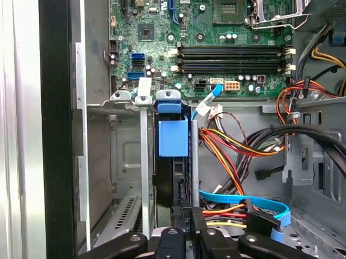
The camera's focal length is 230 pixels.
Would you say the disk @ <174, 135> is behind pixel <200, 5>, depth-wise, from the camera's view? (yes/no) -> no
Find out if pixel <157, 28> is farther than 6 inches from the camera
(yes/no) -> yes
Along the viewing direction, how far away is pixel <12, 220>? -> roughly 0.324 meters
